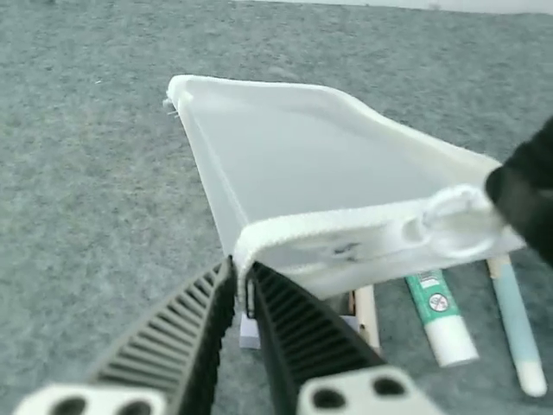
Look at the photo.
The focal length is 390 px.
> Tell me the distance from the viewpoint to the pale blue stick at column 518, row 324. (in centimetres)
20.0 centimetres
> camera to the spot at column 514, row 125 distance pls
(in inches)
12.9 inches
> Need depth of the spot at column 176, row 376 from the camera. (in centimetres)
7.9 centimetres
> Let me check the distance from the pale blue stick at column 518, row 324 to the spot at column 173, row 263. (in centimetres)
18.8 centimetres
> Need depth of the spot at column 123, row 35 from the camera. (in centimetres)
37.5 centimetres
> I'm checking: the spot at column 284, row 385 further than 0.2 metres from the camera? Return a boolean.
false
